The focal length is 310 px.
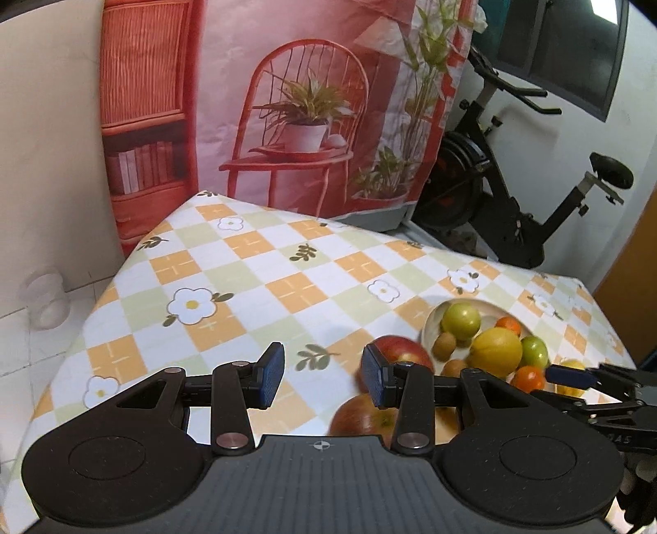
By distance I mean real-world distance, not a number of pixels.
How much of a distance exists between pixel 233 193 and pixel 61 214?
1.935 feet

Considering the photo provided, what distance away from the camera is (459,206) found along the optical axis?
133.1 centimetres

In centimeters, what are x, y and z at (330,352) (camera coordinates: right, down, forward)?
(0.9, 7.7, 31.3)

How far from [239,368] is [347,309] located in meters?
0.268

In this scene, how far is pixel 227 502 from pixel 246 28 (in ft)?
2.491

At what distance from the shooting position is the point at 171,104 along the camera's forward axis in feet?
1.711

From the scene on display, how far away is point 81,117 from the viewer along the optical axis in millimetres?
572

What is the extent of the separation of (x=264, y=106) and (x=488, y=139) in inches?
49.39

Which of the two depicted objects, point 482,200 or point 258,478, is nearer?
point 258,478

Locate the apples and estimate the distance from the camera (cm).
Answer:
(361, 419), 20.0 cm

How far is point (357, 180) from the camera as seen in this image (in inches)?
41.79

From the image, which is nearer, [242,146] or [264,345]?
[264,345]

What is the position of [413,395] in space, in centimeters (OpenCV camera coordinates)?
(2.7, 3.4, 8.2)

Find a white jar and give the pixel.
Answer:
(44, 300)

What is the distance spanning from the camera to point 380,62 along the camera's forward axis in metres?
0.765

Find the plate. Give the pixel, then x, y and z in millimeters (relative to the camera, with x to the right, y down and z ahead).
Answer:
(432, 325), at (130, 56, 345)

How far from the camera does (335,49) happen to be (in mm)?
659

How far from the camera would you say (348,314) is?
1.181 feet

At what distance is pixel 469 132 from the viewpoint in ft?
3.818

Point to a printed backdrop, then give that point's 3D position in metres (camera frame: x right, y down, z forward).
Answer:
[308, 102], at (-0.036, -0.474, 0.738)

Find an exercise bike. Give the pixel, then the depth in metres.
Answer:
(508, 222), 1.088 metres

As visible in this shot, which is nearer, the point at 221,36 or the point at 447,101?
the point at 221,36
